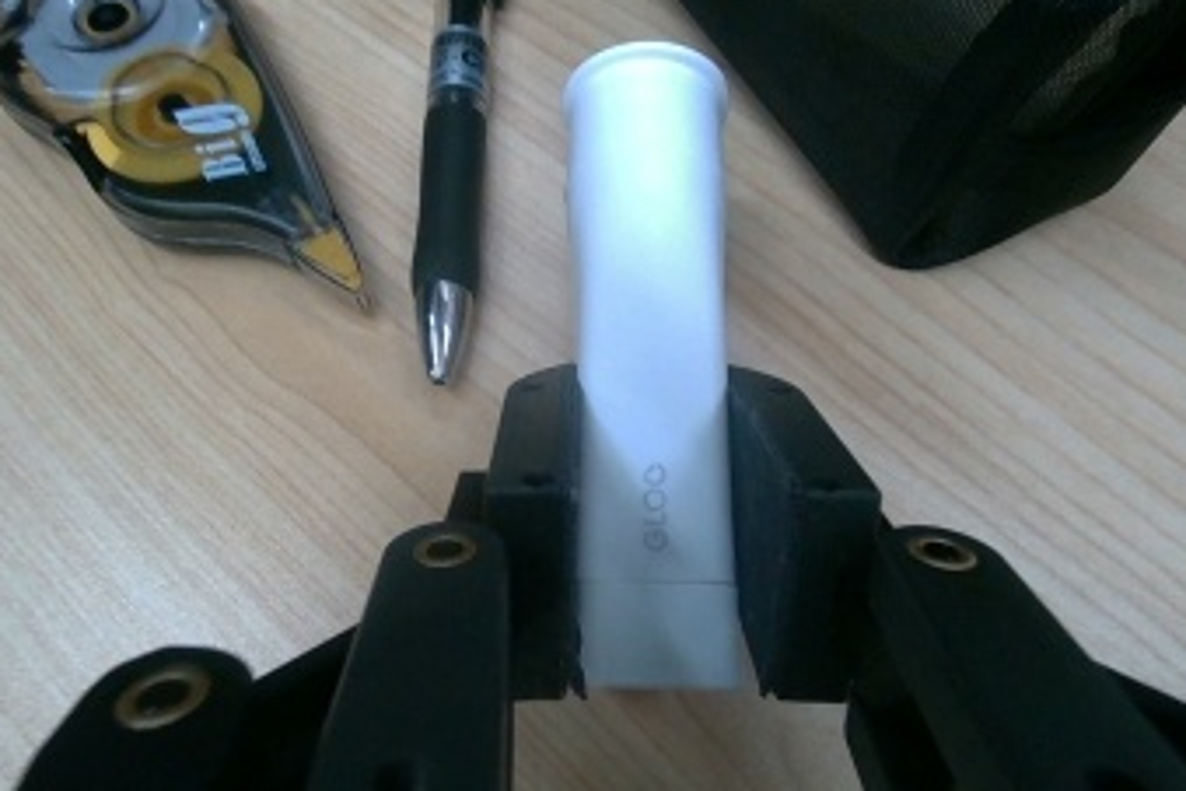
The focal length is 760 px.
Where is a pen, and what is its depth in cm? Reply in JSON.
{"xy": [456, 173], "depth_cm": 13.5}
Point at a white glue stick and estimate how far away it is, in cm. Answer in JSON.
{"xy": [645, 309], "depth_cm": 9.6}
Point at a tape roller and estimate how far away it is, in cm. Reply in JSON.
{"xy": [166, 120], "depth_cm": 13.5}
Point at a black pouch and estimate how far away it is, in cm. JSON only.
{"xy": [970, 99], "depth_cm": 10.5}
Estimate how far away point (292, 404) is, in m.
0.128
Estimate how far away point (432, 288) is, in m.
0.126
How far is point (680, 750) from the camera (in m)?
0.107
